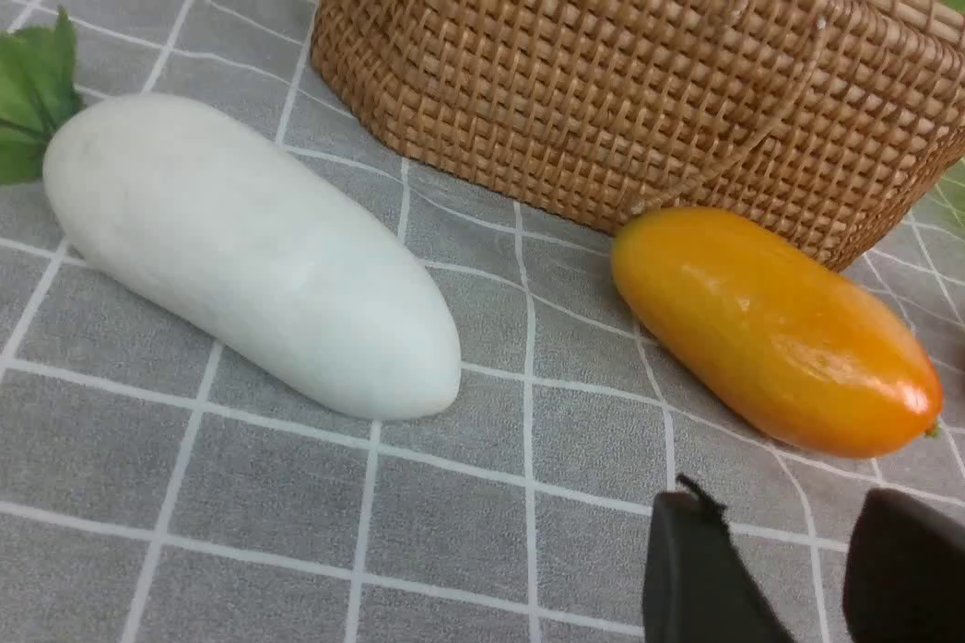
### How wide does the hand have to open to take the mango?
a) 5.6 cm
b) 2.3 cm
c) 3.6 cm
d) 8.6 cm
a

### please estimate depth for the mango
a) 48.2 cm
b) 26.2 cm
b

### I need the length of the mango.
a) 1.8 cm
b) 6.4 cm
c) 11.8 cm
d) 3.4 cm
c

